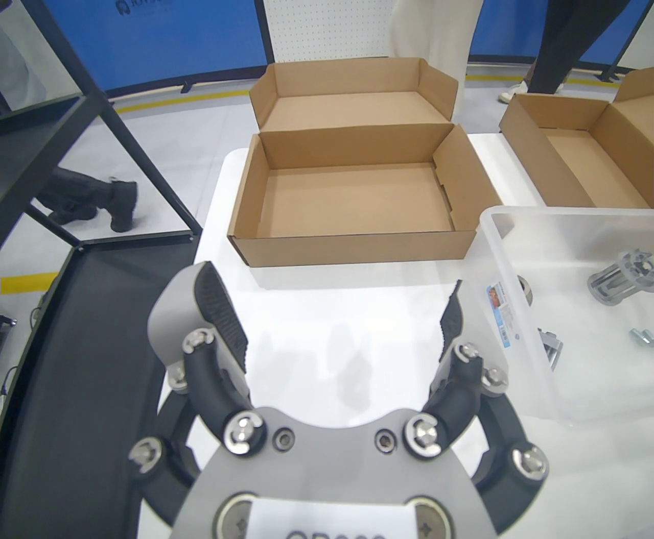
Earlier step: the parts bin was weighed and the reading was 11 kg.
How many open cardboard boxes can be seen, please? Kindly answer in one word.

Two

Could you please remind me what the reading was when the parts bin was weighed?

The reading for the parts bin was 11 kg.

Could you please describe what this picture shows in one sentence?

A robot gripper is held over a white table with open cardboard boxes and a clear plastic bin holding metal parts, beside a black metal rack.

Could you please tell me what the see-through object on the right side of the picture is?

A clear plastic bin

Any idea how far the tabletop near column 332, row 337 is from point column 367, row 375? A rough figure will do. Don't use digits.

five centimetres

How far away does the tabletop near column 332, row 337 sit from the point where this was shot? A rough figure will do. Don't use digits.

twenty-eight centimetres

